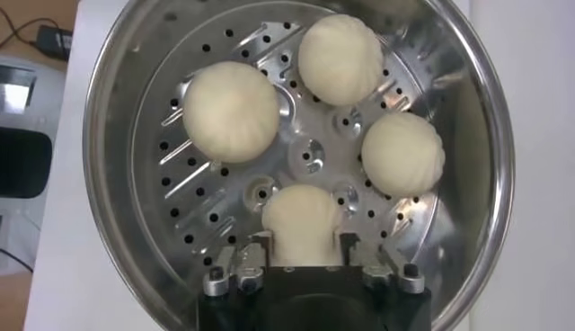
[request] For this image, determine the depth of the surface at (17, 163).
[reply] Approx. 734 mm.
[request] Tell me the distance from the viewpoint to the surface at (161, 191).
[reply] Approx. 229 mm.
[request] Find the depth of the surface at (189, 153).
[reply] Approx. 239 mm.
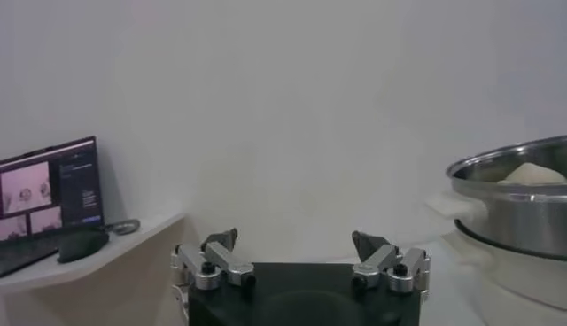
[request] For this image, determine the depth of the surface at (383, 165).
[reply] Approx. 710 mm.
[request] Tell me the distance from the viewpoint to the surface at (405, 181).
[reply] Approx. 705 mm.
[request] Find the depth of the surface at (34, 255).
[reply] Approx. 651 mm.
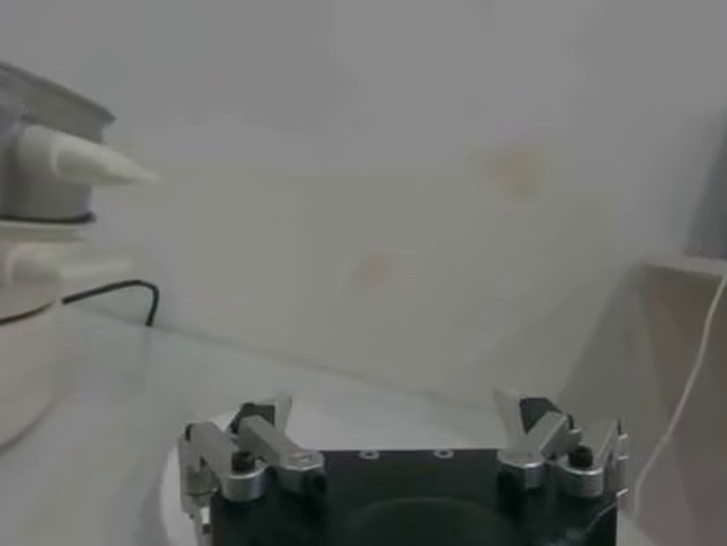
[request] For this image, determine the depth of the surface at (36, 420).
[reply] Approx. 358 mm.
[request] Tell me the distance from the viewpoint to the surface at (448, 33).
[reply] Approx. 642 mm.
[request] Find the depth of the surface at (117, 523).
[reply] Approx. 283 mm.
